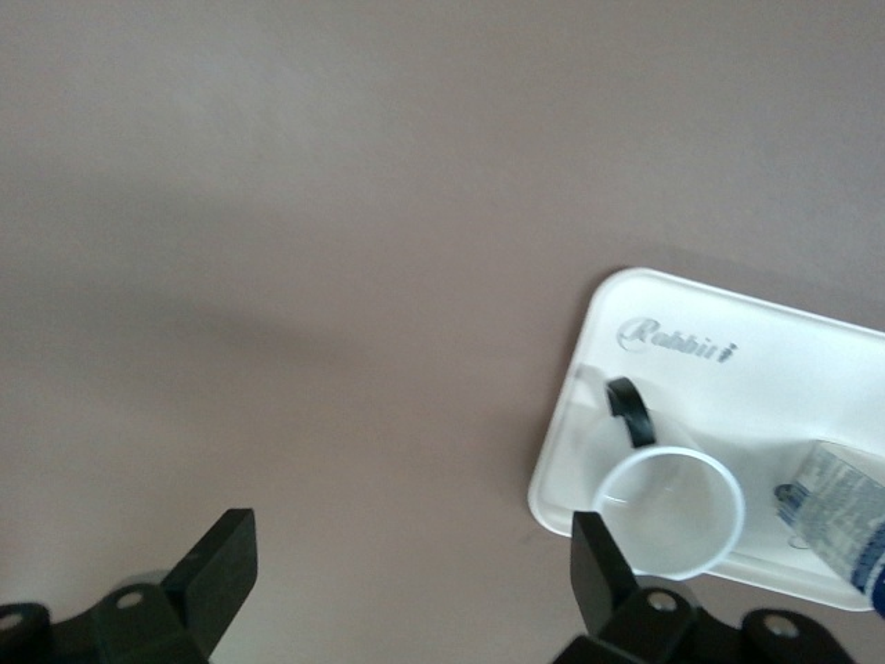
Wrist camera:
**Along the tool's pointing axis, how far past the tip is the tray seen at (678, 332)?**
9 in

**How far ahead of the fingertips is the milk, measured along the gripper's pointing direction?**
8 in

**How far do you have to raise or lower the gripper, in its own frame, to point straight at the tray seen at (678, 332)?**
2 in up

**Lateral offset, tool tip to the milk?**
11 in right

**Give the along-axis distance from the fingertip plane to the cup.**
9 in

